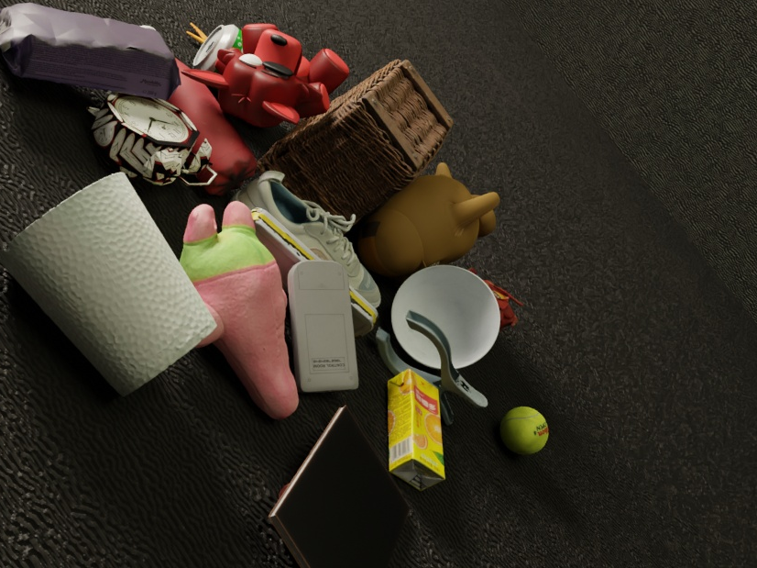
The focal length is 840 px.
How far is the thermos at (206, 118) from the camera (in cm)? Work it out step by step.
Opposite edges: (176, 58), (253, 174)
True size across the line of sight ≈ 17.3 cm
Apparent size = sqrt((253 - 176)^2 + (174 - 58)^2) = 139 px
Distance = focal length * true size / apparent size = 840 * 17.3 / 139 = 104.5 cm
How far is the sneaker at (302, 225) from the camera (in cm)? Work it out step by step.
Opposite edges: (238, 189), (380, 298)
True size across the line of sight ≈ 22.6 cm
Apparent size = sqrt((380 - 238)^2 + (298 - 189)^2) = 179 px
Distance = focal length * true size / apparent size = 840 * 22.6 / 179 = 106.1 cm
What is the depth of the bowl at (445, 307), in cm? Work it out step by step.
Opposite edges: (390, 317), (500, 317)
True size across the line of sight ≈ 15.0 cm
Apparent size = 500 - 390 = 110 px
Distance = focal length * true size / apparent size = 840 * 15.0 / 110 = 114.5 cm
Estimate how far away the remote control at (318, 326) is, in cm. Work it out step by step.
Opposite edges: (316, 260), (327, 391)
True size across the line of sight ≈ 15.1 cm
Apparent size = sqrt((327 - 316)^2 + (391 - 260)^2) = 131 px
Distance = focal length * true size / apparent size = 840 * 15.1 / 131 = 96.8 cm
